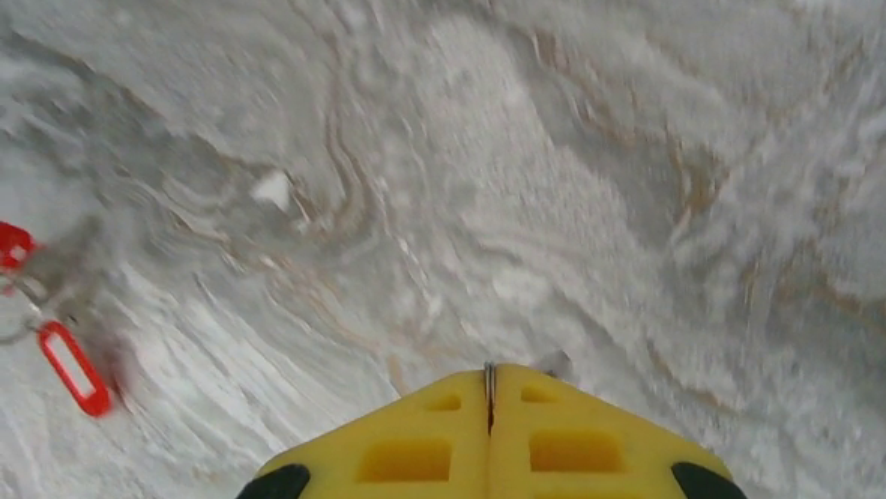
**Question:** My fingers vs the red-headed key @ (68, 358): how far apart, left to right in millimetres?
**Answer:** 187 mm left

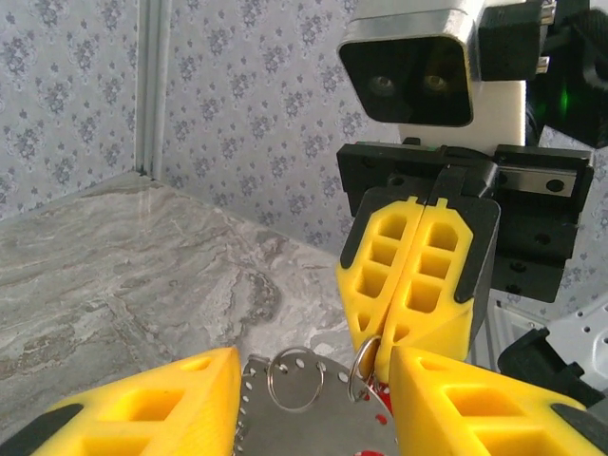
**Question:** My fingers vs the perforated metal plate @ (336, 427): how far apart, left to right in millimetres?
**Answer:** 8 mm right

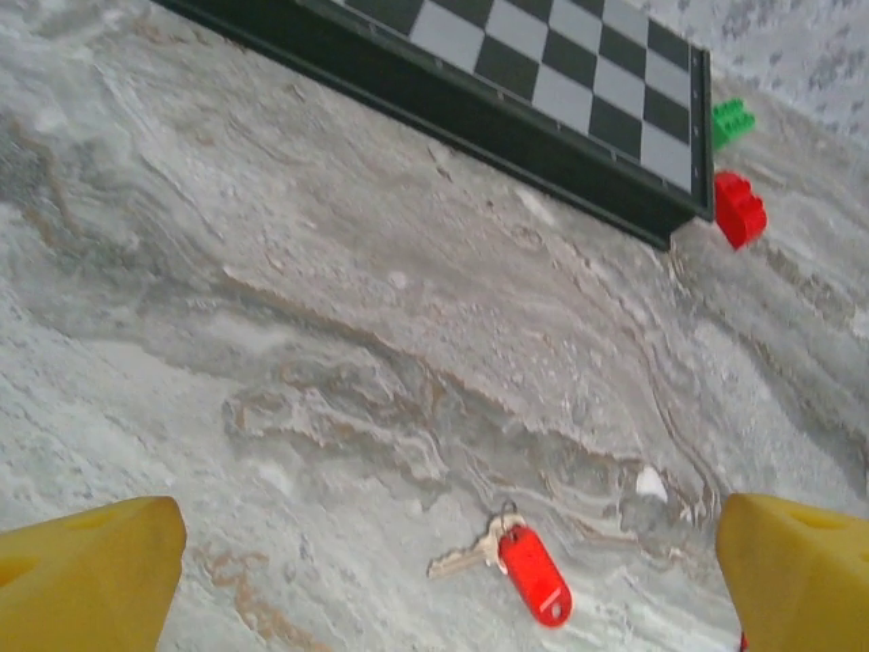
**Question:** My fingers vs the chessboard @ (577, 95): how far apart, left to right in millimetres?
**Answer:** 82 mm right

